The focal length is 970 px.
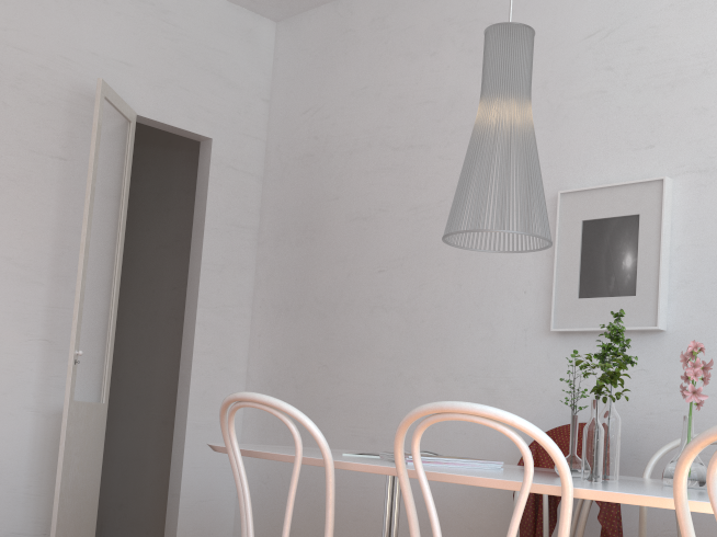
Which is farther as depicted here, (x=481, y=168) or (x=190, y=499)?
(x=190, y=499)

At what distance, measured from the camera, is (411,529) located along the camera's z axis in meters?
2.03

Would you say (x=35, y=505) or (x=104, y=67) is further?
(x=104, y=67)

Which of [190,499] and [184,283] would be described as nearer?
[190,499]

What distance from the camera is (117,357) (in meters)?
5.74

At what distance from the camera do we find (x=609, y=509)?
2.97 metres

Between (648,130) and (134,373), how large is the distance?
3.32 metres

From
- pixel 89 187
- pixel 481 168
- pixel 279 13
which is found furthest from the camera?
pixel 279 13

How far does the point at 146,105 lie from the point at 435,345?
5.80ft

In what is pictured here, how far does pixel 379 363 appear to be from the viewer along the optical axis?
4.20m

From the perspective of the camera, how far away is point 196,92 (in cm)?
475

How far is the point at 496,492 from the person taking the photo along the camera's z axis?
3657 millimetres

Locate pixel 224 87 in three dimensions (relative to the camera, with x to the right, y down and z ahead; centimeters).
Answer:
(-66, -89, 487)

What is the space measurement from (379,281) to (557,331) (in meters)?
0.99

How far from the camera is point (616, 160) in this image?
354 centimetres

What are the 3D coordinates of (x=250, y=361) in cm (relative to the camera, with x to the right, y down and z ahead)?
(-54, 46, 484)

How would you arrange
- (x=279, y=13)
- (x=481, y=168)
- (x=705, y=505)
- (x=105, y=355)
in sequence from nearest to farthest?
(x=705, y=505)
(x=481, y=168)
(x=105, y=355)
(x=279, y=13)

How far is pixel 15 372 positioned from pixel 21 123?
104 centimetres

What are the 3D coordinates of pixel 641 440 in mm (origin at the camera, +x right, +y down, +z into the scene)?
(961, 582, 3272)

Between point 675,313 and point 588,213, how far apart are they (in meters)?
0.50

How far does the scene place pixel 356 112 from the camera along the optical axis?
4580 millimetres

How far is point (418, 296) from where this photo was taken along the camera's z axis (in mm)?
4112

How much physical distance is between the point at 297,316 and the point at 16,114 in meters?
1.53
